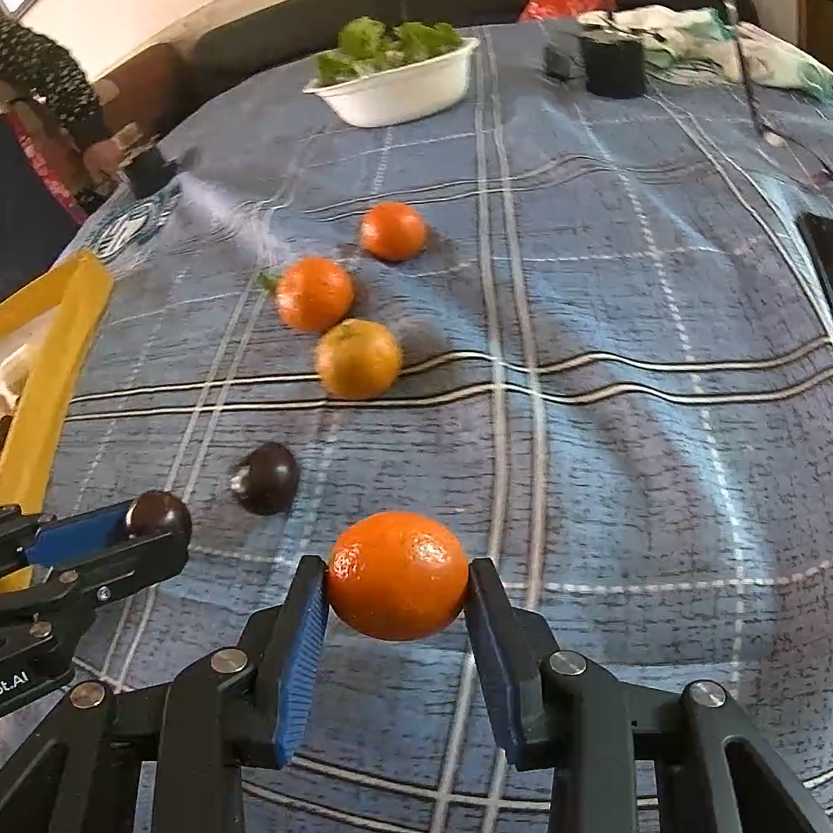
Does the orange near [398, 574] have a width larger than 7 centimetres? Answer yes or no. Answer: No.
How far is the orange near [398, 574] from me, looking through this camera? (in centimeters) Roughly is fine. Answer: It's 11 centimetres away.
